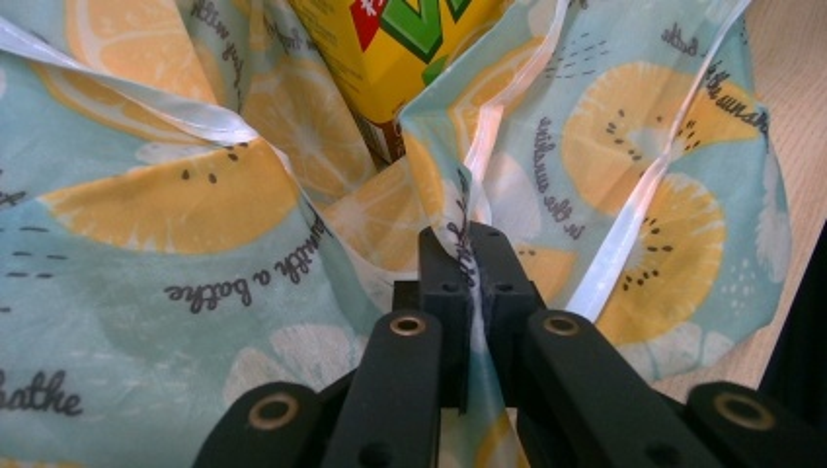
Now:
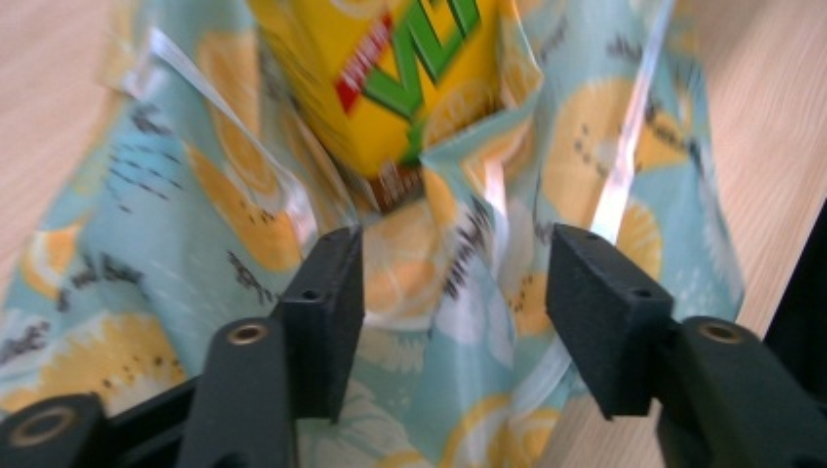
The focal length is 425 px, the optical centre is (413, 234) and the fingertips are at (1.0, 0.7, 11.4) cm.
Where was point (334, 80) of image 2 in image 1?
[350, 4]
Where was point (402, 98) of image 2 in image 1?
[421, 32]
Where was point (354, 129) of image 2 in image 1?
[367, 65]
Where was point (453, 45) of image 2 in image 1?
out of view
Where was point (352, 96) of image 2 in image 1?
[368, 23]
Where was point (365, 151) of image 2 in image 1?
[380, 94]
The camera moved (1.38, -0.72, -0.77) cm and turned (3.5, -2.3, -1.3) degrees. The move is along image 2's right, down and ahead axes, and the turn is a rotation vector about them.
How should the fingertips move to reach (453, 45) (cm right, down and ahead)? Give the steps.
In image 1: out of view, so can't triangulate
Depth ≈ 13.7 cm
Right of the camera = (x - centre x) × depth / focal length = (453 - 413) × 13.7 / 425 = 1.3 cm
Down from the camera = (y - centre y) × depth / focal length = (45 - 234) × 13.7 / 425 = -6.1 cm
From the fingertips = (right, down, depth) - fingertips = (1.3, -6.1, 13.7) - (1.0, 0.7, 11.4) = (0.3, -6.8, 2.3) cm
Is that point where the fingertips would close? no
